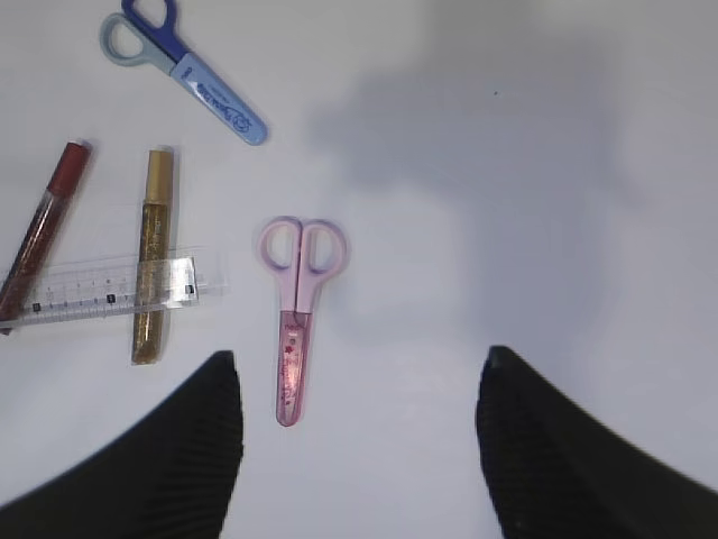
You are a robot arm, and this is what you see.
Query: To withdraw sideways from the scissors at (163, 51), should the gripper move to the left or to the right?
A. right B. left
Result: A. right
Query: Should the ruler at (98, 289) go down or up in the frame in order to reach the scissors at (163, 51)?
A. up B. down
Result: A. up
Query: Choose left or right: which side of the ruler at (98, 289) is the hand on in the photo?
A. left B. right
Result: B. right
